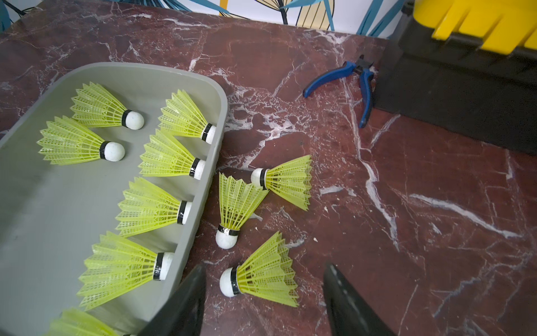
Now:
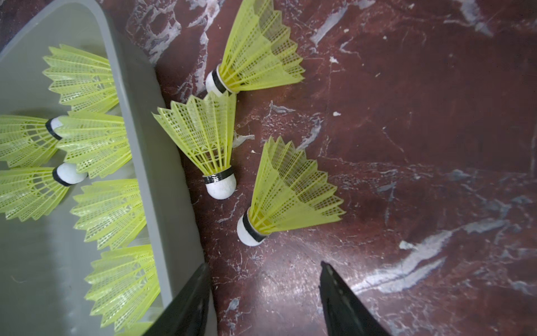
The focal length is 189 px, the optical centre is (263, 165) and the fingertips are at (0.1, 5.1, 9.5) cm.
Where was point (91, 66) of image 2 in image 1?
[192, 113]
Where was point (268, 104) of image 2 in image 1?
[280, 206]
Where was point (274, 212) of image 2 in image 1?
[261, 278]
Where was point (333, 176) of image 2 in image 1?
[297, 277]
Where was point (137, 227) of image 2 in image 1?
[147, 229]
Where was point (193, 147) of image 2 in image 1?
[231, 206]
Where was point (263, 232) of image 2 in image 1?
[240, 289]
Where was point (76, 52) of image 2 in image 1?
[190, 101]
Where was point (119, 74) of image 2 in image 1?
[217, 141]
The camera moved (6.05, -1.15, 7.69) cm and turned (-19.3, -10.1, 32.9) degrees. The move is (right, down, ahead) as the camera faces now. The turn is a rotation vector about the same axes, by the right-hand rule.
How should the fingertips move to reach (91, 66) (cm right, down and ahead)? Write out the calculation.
Match in image 1: (192, 113)
Lens distortion: small
With the camera's turn undone = (192, 113) rotated by (19.3, 10.1, -32.9) degrees = (185, 88)
Shift in x = 185 - 91 = 94 px
Pixels from centre = 185 - 263 = -78 px
Depth = (focal length * move right - pixels from centre * move ahead) / shift = (189 * 6.05 - (-78) * 7.69) / 94 = (1143.45 - (-599.82)) / 94 = 1743.27 / 94 = 18.5 cm
Right of the camera ≈ -17.0 cm
Down from the camera ≈ -9.1 cm
From the fingertips = (right, down, depth) - fingertips = (-17.0, -9.1, 18.5) - (0.1, 5.1, 9.5) = (-17.1, -14.2, 9.0) cm
If I closed now, would that point be between the fingertips? no
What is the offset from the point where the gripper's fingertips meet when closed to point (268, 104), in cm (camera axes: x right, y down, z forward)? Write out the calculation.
Match in image 1: (280, 206)
Lens distortion: small
With the camera's turn undone = (280, 206) rotated by (19.3, 10.1, -32.9) degrees = (315, 119)
Shift in x = 315 - 268 = 47 px
Pixels from centre = 315 - 263 = 52 px
Depth = (focal length * move right - pixels from centre * move ahead) / shift = (189 * 6.05 - 52 * 7.69) / 47 = (1143.45 - 399.88) / 47 = 743.57 / 47 = 15.8 cm
Right of the camera ≈ 0.3 cm
Down from the camera ≈ -4.8 cm
From the fingertips = (right, down, depth) - fingertips = (0.3, -4.8, 15.8) - (0.1, 5.1, 9.5) = (0.2, -9.9, 6.3) cm
If I closed now, would that point be between the fingertips? no
